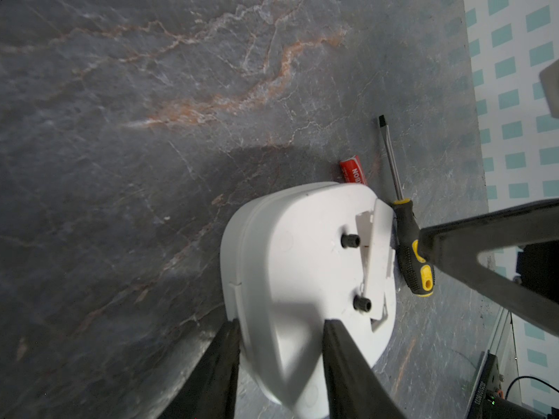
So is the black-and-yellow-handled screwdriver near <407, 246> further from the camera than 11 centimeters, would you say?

Yep.

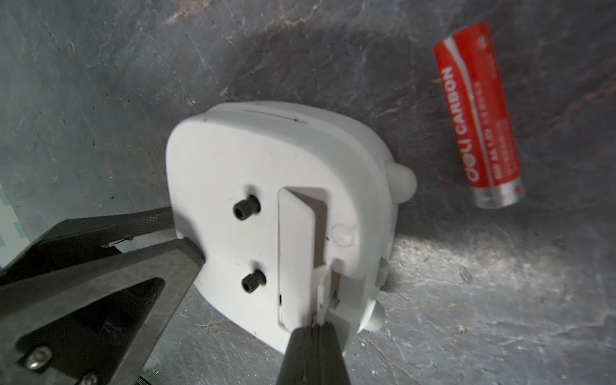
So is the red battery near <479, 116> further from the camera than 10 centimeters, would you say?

Nope.

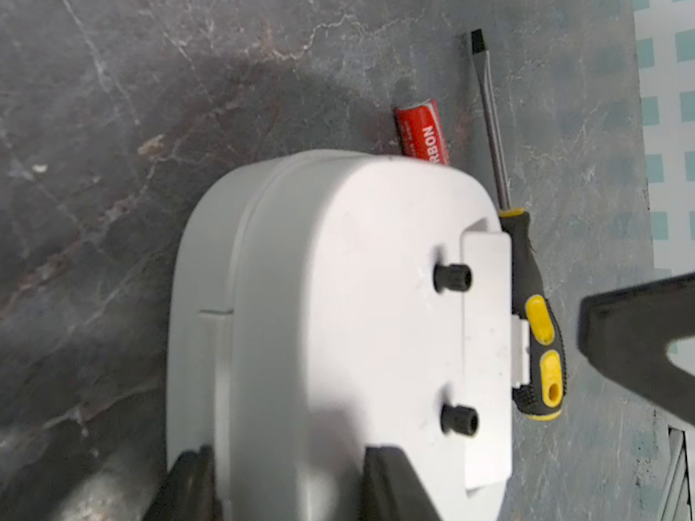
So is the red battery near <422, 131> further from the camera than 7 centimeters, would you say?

Yep.

